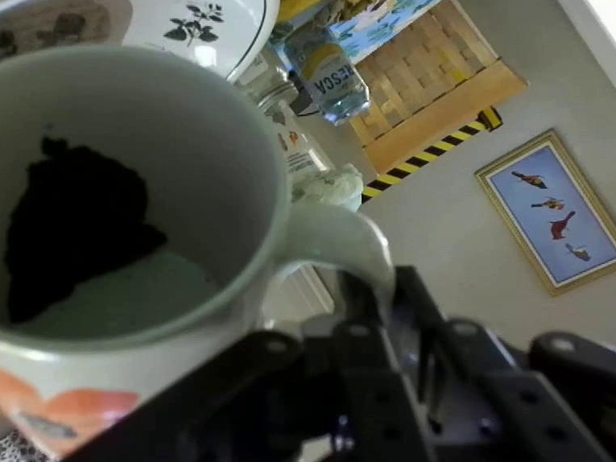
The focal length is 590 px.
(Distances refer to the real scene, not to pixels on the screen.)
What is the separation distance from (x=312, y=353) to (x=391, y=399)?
0.03 metres

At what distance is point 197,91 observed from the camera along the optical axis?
0.507 ft

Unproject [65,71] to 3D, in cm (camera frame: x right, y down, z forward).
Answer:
(-6.3, -4.2, 14.9)

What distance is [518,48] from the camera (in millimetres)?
2134

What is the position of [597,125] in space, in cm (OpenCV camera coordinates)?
(96.7, -35.7, 203.7)

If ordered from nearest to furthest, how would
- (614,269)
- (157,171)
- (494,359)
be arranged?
(494,359) < (157,171) < (614,269)

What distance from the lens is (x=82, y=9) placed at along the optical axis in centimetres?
36.3

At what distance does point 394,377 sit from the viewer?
100 millimetres

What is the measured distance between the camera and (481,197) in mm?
2078

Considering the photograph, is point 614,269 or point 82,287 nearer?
point 82,287

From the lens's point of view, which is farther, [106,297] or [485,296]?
[485,296]

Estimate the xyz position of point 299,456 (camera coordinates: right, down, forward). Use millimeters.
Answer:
(-1, 31, 82)

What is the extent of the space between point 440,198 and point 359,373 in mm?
2060

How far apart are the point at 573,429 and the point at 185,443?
5.8 cm

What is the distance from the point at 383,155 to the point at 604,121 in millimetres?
1210

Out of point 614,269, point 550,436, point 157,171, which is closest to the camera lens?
point 550,436

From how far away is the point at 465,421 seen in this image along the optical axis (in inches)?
4.39

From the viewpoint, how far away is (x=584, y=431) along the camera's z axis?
3.43 inches

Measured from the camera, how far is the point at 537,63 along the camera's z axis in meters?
2.11

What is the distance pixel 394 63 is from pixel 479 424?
111.5 cm

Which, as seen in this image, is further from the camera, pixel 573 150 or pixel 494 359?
pixel 573 150

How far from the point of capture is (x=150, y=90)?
0.16 meters
